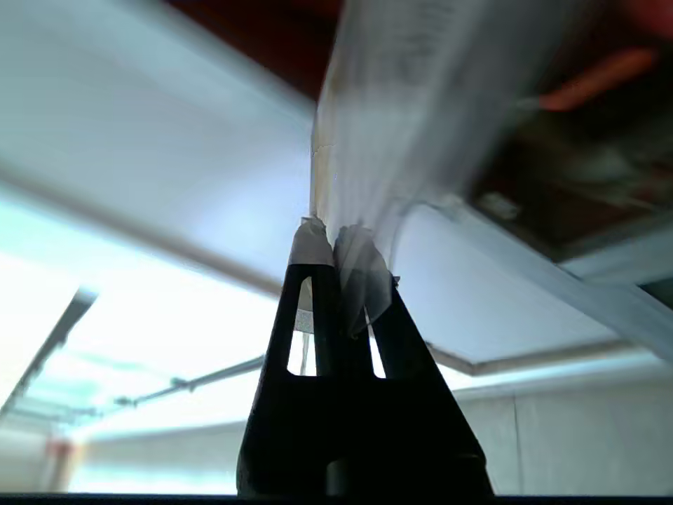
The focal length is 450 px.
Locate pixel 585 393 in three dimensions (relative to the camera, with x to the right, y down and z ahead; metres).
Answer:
(0.694, 0.396, 1.335)

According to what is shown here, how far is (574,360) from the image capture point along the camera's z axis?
1214 mm

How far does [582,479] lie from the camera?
1263mm

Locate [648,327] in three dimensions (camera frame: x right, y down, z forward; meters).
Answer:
(0.351, 0.085, 0.546)

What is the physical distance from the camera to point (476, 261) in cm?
86.4

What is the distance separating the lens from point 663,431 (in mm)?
1167

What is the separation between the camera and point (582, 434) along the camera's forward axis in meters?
1.30

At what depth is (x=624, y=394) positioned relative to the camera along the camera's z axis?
1.26 metres

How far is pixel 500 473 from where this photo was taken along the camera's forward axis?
143.2 cm

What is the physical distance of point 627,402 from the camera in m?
1.25

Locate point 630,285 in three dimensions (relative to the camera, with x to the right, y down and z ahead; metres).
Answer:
(0.289, 0.032, 0.476)

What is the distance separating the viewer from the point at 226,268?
1.00 meters
